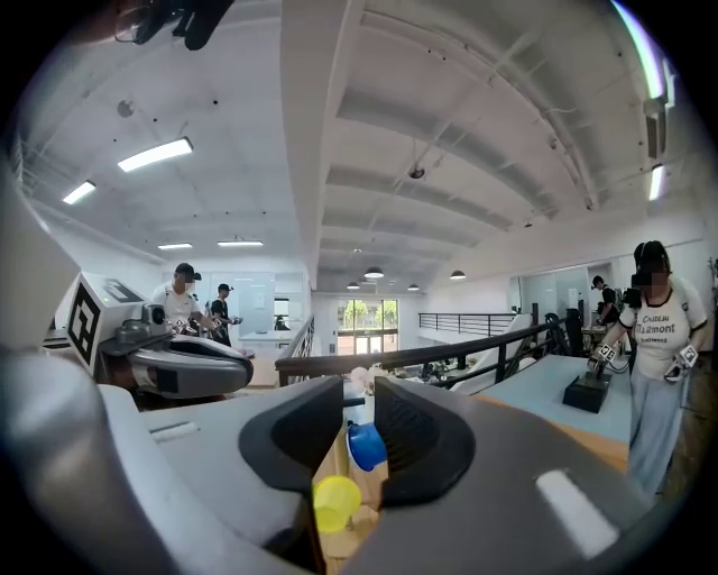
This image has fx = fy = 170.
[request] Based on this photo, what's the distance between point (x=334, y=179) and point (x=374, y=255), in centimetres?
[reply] 382.1 cm
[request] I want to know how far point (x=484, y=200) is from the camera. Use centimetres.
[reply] 331.4 cm
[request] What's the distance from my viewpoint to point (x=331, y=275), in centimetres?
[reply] 634.1 cm
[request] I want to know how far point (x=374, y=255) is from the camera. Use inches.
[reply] 256.0 in
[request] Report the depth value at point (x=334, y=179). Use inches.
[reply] 114.5 in
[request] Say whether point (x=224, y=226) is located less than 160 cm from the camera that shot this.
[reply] No
